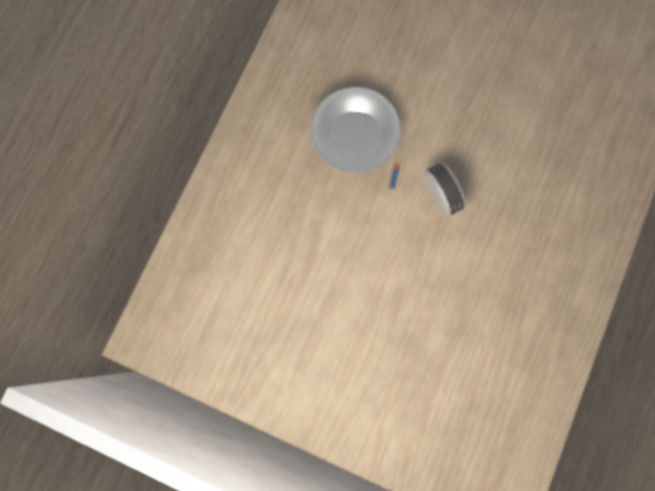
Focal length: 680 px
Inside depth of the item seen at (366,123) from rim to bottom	3.1 cm
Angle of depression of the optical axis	82°
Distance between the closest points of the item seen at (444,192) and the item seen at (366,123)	5.9 cm
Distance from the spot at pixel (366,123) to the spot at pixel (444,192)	19.9 cm
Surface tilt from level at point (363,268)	0°
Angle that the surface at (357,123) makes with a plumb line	90°
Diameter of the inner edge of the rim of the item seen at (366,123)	14.7 cm
